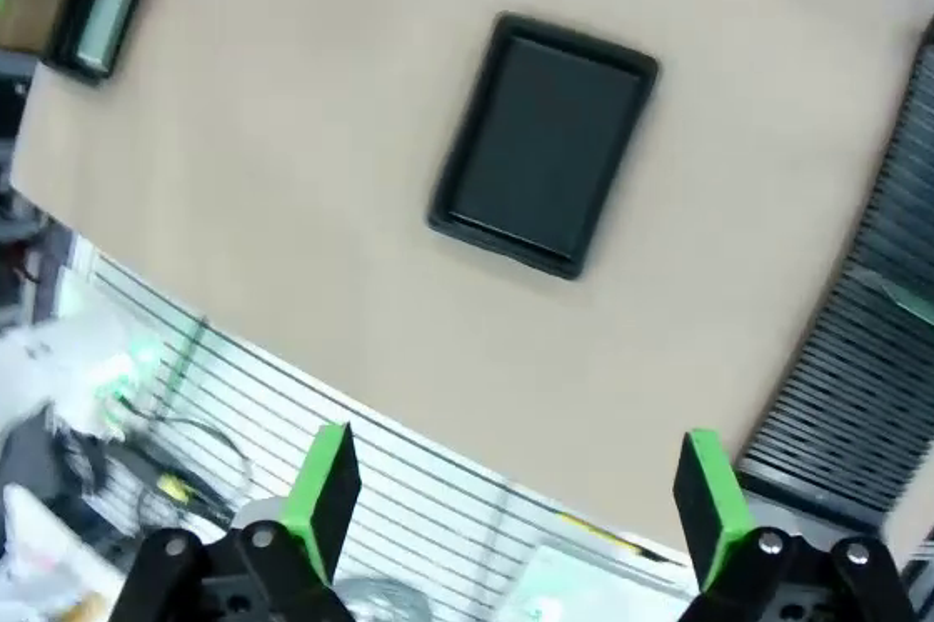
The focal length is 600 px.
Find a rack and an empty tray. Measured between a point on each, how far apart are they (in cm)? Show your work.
Rack: pixel (884, 342), depth ≈ 45.2 cm
Empty tray: pixel (546, 142), depth ≈ 49.3 cm
Gap across the image ≈ 34.4 cm
Depth gap = 49.3 − 45.2 = 4.1 cm
Total distance = √(gap across the image² + depth gap²) = √(34.4² + 4.1²) = 34.6 cm
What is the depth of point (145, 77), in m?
0.55
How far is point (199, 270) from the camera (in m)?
0.56
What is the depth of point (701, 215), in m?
0.48
